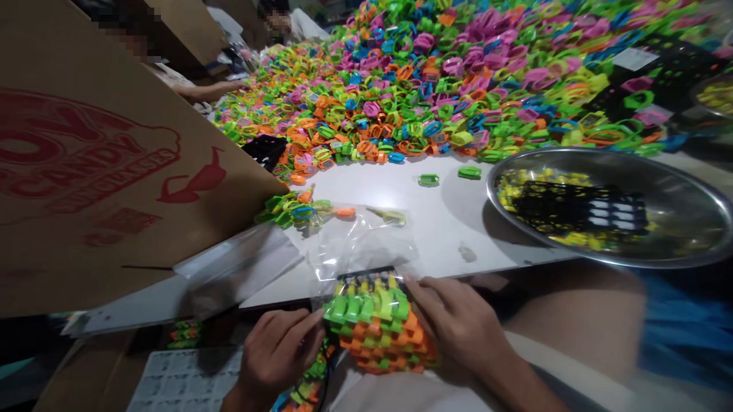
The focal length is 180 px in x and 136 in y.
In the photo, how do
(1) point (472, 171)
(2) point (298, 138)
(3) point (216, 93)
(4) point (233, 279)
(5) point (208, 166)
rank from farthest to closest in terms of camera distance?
(3) point (216, 93), (2) point (298, 138), (1) point (472, 171), (4) point (233, 279), (5) point (208, 166)

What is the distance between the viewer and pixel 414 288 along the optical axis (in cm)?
26.3

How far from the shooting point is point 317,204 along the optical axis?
0.534 m

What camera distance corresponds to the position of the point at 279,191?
547 mm

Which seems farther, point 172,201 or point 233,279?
point 233,279

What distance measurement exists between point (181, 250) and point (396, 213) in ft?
1.934

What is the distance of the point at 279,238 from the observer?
19.90 inches

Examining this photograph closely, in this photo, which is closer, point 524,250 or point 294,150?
point 524,250

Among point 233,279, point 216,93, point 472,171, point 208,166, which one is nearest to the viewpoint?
point 208,166

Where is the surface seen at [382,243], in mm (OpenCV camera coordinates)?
(53, 119, 439)

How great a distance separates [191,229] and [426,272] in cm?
58.8

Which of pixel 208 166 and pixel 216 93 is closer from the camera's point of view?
pixel 208 166

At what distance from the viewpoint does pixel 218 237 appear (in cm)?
52.1

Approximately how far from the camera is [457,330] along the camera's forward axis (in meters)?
0.203

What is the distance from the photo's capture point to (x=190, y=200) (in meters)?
0.405

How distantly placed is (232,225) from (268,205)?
0.416 ft

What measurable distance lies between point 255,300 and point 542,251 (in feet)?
2.135

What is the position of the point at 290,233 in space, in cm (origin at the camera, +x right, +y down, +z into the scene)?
(-19.8, 10.2, 51.2)

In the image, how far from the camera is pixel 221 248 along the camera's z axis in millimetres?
511

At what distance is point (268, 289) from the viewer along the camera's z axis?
1.403ft

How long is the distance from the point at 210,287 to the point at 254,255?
0.136 metres

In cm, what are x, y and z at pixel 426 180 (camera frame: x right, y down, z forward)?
(19.9, -10.4, 54.3)

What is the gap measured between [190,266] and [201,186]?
312mm
